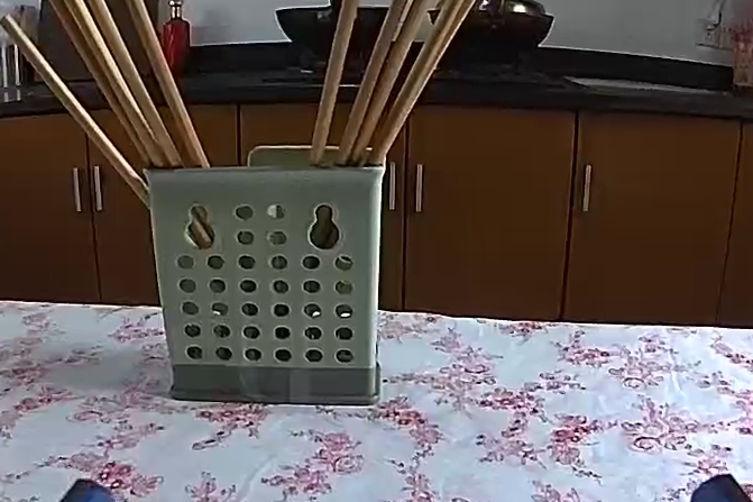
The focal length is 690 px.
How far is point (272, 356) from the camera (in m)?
0.399
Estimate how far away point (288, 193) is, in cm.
36.0
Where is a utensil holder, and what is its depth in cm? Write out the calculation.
Location: (262, 249)
Opposite edges: (157, 275), (377, 275)
Apparent span = 377 - 157 = 220 px
Actual span ≈ 12.7 cm
Depth = focal length * actual span / apparent span = 690 * 12.7 / 220 = 39.8 cm
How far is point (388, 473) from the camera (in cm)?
34.3
